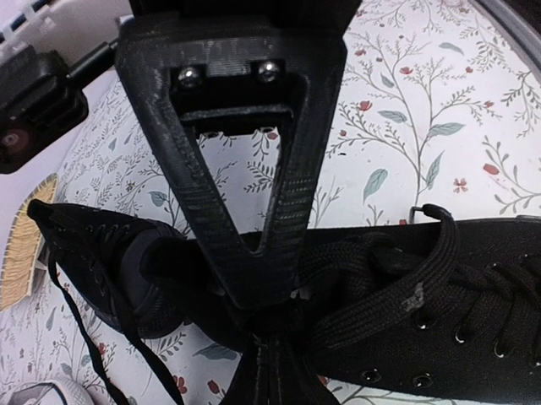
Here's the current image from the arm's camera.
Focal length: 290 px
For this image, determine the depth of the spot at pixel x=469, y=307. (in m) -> 0.074 m
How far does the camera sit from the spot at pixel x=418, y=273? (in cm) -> 8.2 cm
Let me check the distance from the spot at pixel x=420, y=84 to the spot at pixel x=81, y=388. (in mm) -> 369 mm
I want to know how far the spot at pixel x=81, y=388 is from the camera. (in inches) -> 6.4 in
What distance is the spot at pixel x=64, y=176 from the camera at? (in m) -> 0.424 m
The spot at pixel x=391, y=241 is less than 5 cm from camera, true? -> no
